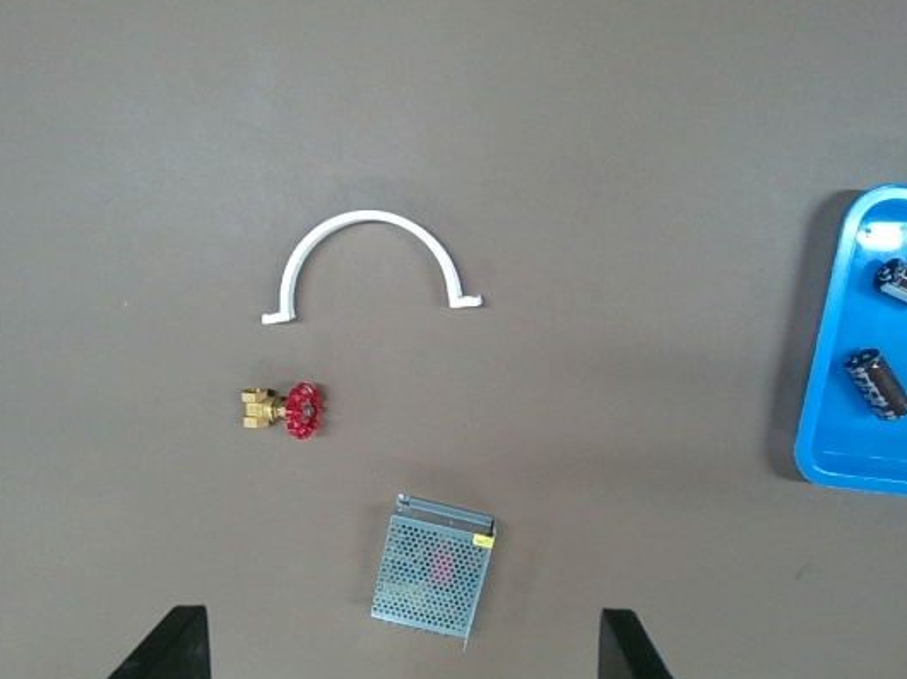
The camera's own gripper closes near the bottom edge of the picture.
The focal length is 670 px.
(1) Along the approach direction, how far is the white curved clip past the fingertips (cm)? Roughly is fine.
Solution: About 44 cm.
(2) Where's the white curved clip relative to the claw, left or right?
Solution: right
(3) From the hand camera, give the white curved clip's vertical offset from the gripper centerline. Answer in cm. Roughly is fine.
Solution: A correction of 11 cm up.
